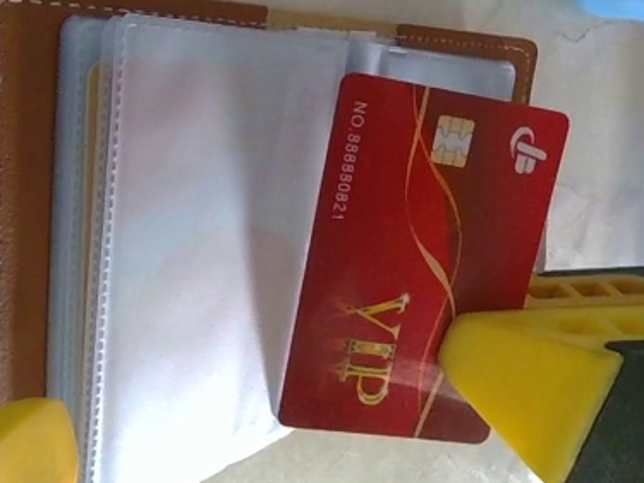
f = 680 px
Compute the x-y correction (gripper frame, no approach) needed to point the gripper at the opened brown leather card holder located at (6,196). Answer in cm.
5.3 cm left, then 2.6 cm up
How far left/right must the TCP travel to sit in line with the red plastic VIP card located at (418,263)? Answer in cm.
1.4 cm right
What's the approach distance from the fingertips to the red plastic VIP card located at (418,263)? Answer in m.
0.063 m
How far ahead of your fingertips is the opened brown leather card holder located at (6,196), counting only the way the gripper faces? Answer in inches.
0.9 in
